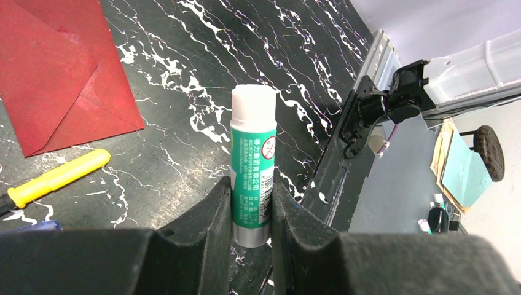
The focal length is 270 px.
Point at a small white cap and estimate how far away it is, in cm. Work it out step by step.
Position in the image: (254, 98)
Edges: (231, 103), (275, 103)
Size in pixels = 275 - 231 = 44 px
Physical size ≈ 1.7 cm
Distance from the camera = focal length · physical size / size in pixels = 270 · 1.7 / 44 = 10.4 cm
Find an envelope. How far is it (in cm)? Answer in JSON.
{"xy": [67, 96], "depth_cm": 26.2}
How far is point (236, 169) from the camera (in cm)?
11.2
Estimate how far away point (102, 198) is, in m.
0.268
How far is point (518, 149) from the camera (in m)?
2.235
